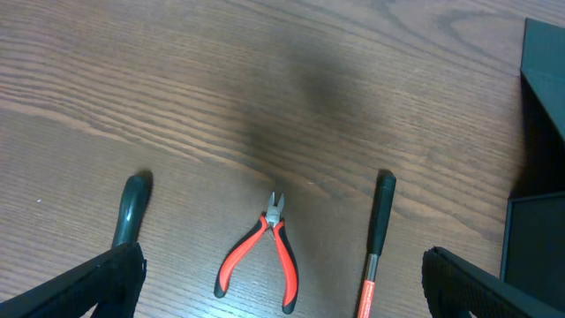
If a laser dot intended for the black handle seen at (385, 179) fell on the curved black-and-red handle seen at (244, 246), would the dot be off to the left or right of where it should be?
left

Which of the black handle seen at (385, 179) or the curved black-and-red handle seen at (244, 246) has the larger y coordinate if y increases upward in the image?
the black handle

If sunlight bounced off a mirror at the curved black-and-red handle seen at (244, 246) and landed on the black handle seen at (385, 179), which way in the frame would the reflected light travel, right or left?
right

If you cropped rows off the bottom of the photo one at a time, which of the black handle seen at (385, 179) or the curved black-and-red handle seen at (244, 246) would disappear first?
the curved black-and-red handle

